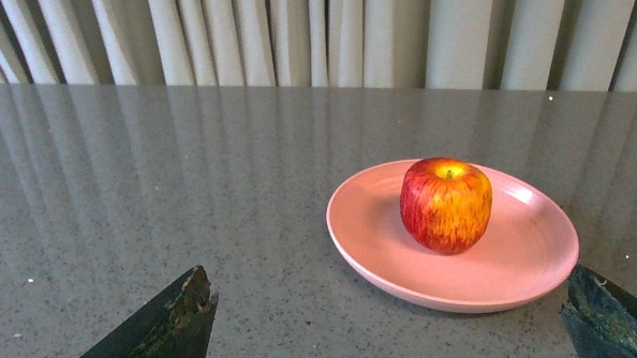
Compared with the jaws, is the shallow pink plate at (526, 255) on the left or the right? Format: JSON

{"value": "right"}

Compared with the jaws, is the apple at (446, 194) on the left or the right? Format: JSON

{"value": "right"}

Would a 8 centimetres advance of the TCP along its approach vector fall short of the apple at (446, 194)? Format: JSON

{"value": true}

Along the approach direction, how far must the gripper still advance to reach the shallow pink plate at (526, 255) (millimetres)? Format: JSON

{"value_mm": 183}

